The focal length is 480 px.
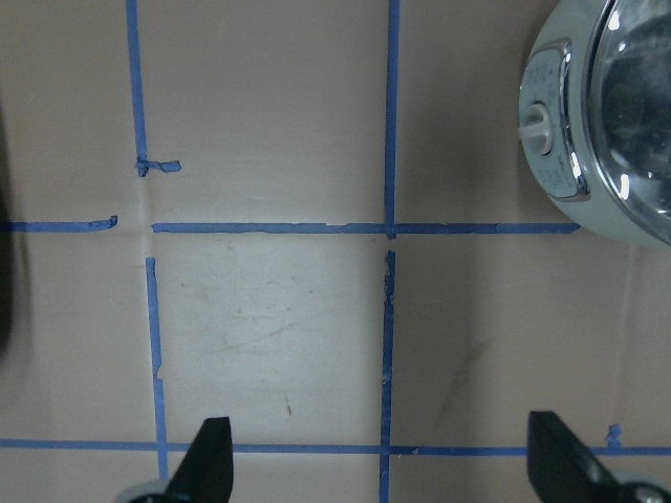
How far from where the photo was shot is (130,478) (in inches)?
20.99

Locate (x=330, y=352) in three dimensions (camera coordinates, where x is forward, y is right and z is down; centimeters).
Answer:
(50.1, -1.0, 10.6)

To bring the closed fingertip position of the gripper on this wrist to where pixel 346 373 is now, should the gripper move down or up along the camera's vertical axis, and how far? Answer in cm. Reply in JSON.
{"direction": "down", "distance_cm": 7.0}

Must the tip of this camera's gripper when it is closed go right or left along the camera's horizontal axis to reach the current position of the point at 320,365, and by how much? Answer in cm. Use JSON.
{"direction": "left", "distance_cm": 3.2}

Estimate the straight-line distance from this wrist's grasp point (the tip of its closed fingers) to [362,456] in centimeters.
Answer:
39.7

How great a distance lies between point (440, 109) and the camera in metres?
0.454

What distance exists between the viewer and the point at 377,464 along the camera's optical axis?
0.523 m

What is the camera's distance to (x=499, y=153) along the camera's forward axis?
460mm

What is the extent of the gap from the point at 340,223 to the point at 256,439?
0.251 metres

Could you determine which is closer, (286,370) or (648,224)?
(648,224)

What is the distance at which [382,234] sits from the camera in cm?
47.7

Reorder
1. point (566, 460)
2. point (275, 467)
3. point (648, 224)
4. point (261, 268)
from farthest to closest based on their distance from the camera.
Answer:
point (275, 467) → point (261, 268) → point (648, 224) → point (566, 460)

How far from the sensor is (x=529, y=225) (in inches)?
18.58

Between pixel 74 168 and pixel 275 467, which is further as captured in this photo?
pixel 275 467

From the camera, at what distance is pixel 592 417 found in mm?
507

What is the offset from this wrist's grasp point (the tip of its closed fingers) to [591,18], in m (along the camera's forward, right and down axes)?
(0.160, 0.155, -0.213)

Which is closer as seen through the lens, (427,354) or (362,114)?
(362,114)

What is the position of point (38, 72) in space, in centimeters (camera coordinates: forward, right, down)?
(45.6, -28.5, -16.8)

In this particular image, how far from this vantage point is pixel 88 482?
53.6cm

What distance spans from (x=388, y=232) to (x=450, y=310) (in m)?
0.102

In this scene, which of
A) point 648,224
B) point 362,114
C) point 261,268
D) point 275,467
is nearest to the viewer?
point 648,224

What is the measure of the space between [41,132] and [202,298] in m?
0.222

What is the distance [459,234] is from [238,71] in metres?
0.261

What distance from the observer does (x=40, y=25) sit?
448mm

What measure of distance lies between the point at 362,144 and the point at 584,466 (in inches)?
15.00

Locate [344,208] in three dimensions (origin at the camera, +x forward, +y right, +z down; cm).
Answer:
(47.3, 0.4, -4.2)

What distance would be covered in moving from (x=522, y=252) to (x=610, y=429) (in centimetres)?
21.7
